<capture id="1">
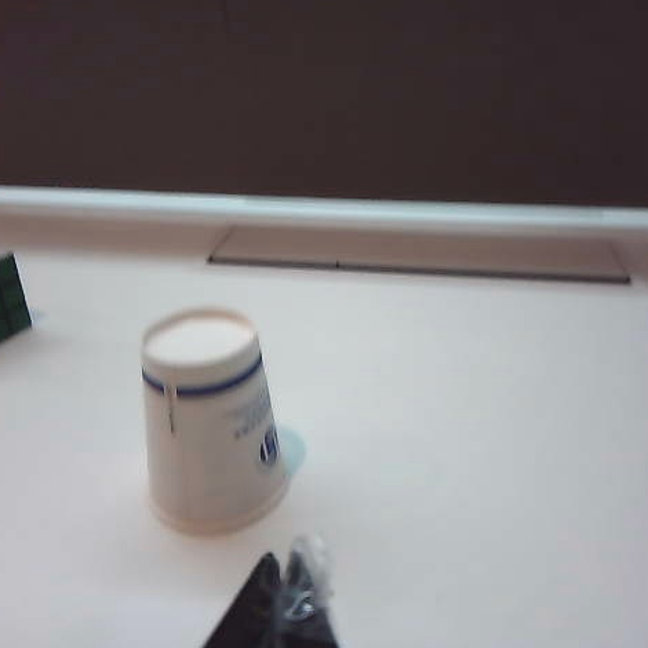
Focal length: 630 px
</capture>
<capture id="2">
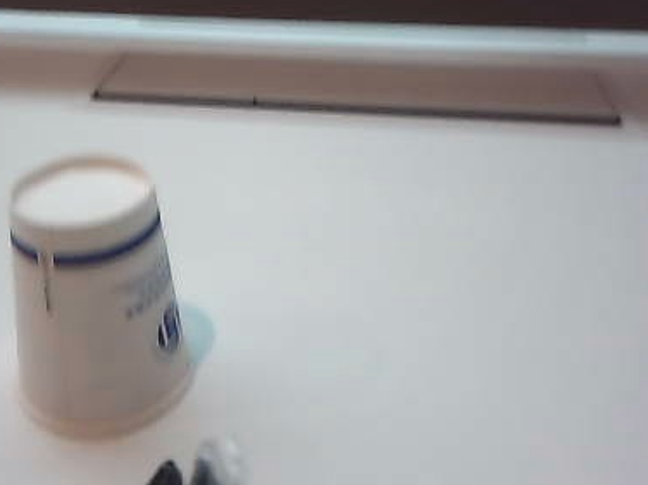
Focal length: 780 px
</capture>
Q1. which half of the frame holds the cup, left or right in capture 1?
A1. Left.

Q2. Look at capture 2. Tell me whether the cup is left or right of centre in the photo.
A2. Left.

